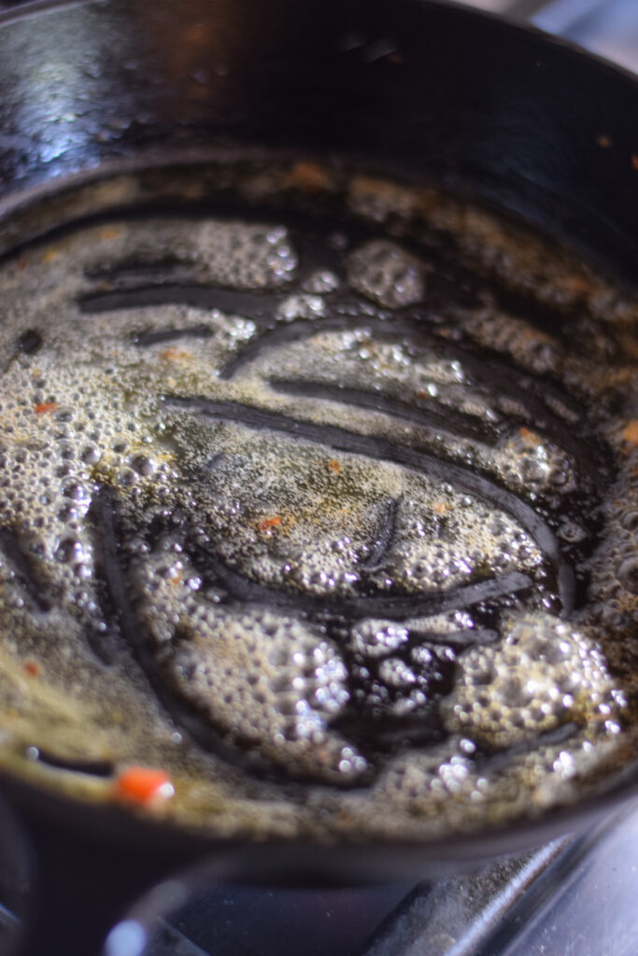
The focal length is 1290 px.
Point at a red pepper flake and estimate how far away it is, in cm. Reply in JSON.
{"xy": [143, 785], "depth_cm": 25.2}
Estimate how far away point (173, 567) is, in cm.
29.9
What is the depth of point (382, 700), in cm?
27.9
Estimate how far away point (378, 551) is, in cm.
30.7
